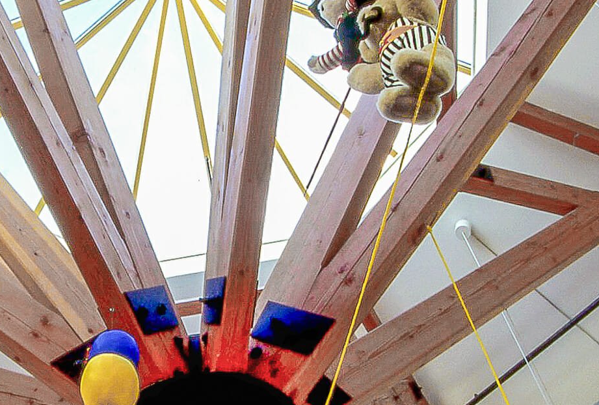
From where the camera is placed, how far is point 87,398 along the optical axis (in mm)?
3061

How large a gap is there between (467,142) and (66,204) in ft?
6.66

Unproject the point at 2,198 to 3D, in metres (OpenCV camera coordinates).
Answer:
(-1.79, -0.02, 4.73)

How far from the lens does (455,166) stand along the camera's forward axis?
4228mm

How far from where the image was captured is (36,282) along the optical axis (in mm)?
4407

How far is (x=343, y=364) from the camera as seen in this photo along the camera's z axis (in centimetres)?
420

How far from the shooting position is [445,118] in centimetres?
458

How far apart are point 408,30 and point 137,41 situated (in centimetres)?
561

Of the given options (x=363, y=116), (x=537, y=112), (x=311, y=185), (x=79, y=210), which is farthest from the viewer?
(x=311, y=185)

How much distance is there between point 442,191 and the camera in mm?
4215

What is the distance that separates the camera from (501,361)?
8621 millimetres

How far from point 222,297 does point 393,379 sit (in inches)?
38.4

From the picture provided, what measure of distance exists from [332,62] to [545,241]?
6.45ft

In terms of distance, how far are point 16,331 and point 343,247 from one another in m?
1.68

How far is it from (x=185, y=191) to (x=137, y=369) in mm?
5908

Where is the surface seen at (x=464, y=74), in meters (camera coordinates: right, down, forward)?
(1.66, -1.33, 8.68)

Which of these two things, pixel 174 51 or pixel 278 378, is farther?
pixel 174 51

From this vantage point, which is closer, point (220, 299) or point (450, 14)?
point (220, 299)

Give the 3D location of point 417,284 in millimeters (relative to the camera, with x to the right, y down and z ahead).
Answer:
(1215, 861, 9030)

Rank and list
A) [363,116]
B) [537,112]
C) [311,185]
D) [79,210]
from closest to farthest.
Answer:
1. [79,210]
2. [363,116]
3. [537,112]
4. [311,185]

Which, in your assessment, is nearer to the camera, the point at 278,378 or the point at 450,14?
the point at 278,378

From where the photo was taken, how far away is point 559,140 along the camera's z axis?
793 centimetres

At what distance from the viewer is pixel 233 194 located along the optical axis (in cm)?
396
